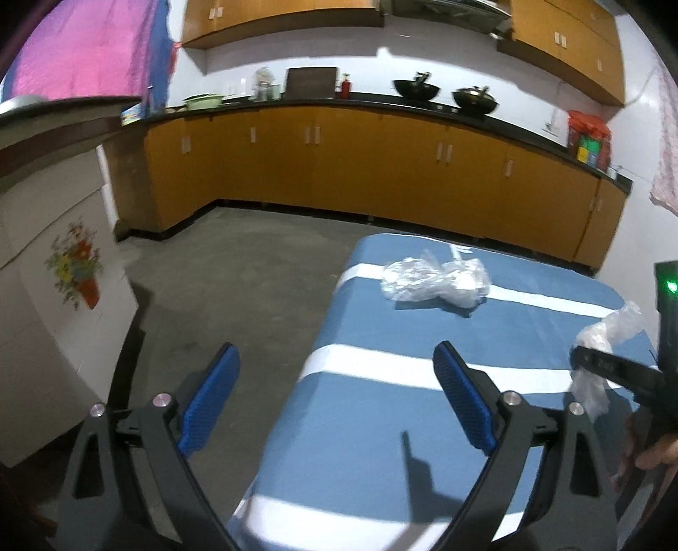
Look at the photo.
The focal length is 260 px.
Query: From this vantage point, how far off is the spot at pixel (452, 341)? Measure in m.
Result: about 0.214 meters
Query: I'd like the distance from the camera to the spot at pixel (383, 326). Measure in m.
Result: about 0.229 meters
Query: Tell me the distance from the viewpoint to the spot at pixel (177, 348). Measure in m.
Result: about 0.780 meters
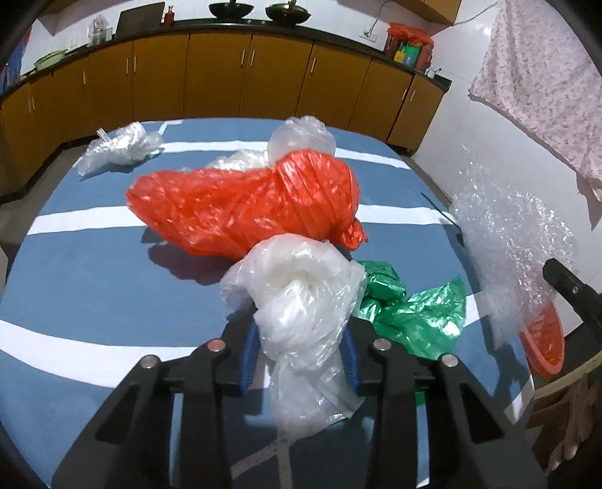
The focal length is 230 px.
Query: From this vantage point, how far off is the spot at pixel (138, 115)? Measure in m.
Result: about 1.062 meters
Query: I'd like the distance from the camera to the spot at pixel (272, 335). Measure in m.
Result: about 0.091 meters
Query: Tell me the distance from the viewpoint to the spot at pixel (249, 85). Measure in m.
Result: about 1.157 meters
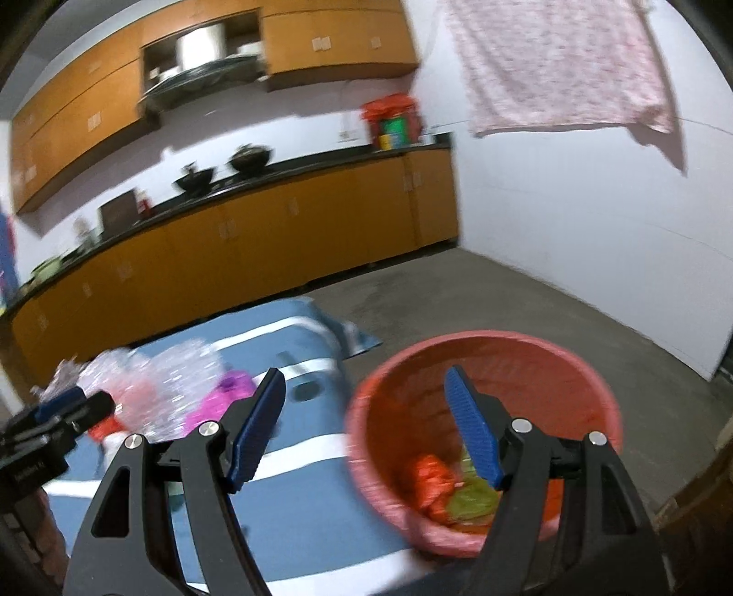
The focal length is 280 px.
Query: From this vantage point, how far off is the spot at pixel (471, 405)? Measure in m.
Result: about 0.089 meters
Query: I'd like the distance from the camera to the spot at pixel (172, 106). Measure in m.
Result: about 1.340 meters
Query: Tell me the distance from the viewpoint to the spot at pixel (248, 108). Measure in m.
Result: about 1.623 meters
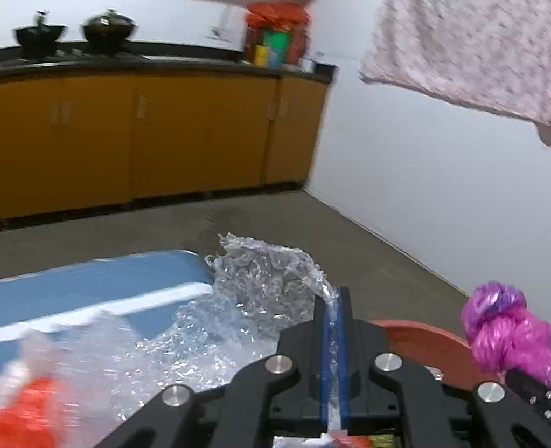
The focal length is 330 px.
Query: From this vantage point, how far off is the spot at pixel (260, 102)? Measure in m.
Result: about 1.728 meters
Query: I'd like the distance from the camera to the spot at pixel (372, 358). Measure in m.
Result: about 0.079 meters
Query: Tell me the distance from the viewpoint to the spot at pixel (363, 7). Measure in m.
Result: about 1.590 meters
